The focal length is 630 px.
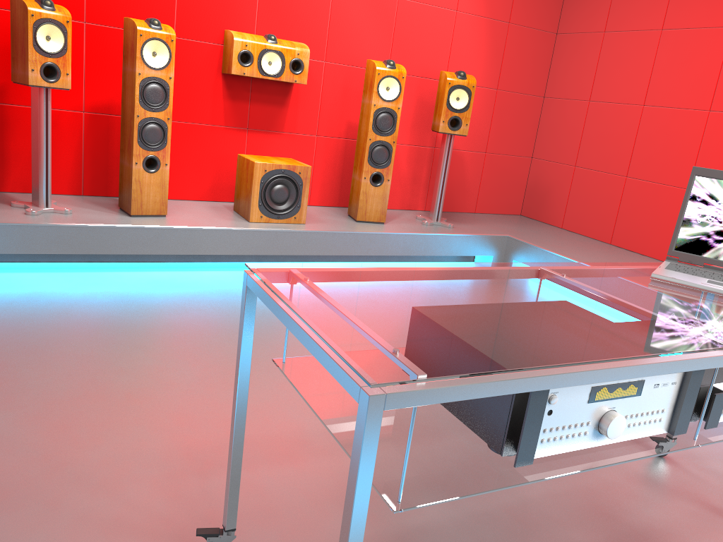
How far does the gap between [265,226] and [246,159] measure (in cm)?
45

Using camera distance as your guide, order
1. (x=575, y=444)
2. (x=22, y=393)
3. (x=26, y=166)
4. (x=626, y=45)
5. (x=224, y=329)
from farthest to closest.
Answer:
1. (x=626, y=45)
2. (x=26, y=166)
3. (x=224, y=329)
4. (x=22, y=393)
5. (x=575, y=444)

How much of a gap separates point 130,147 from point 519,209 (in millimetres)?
3330

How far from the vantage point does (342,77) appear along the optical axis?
4360 millimetres

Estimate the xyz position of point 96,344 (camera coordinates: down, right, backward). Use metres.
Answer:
(0.28, -1.02, -2.41)

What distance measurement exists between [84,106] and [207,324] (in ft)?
5.93

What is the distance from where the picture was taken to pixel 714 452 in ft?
7.29

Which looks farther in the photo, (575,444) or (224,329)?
(224,329)

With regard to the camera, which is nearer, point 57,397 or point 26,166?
point 57,397

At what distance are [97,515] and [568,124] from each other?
4501 mm

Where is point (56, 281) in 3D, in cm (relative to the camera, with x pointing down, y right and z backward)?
(5, -148, -303)

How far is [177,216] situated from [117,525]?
7.84 ft

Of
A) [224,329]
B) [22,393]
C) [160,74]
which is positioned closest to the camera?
[22,393]

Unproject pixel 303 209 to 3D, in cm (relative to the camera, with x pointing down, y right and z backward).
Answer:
(-38, -36, -385)

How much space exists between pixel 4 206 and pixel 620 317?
10.5 feet

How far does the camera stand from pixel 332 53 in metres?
4.28

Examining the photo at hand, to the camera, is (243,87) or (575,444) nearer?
(575,444)

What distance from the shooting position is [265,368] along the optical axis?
2.40m

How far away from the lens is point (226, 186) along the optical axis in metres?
4.22

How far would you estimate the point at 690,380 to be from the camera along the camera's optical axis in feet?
3.82

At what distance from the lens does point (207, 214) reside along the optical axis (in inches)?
148

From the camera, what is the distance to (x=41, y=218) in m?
3.16

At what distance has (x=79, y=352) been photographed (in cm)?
232
